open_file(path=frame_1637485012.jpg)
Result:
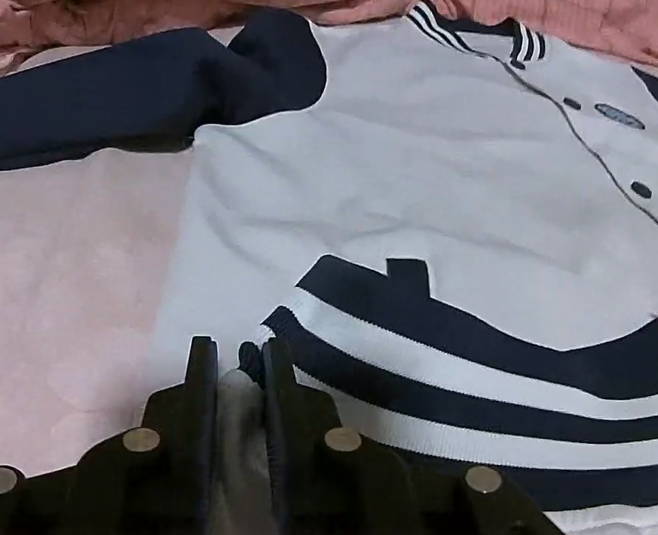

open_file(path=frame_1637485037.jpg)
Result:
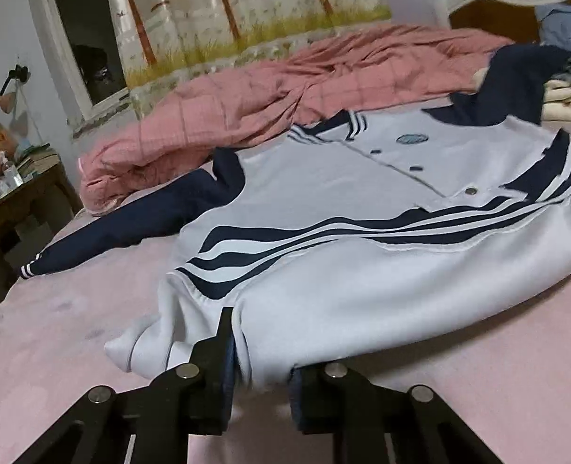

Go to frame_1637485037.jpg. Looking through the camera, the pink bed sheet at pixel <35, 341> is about 236 mm away.
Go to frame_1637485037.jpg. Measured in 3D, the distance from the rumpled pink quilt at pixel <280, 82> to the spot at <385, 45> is 399 mm.
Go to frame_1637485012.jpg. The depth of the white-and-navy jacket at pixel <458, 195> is 246 mm.
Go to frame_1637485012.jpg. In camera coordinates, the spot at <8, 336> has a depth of 155 mm.
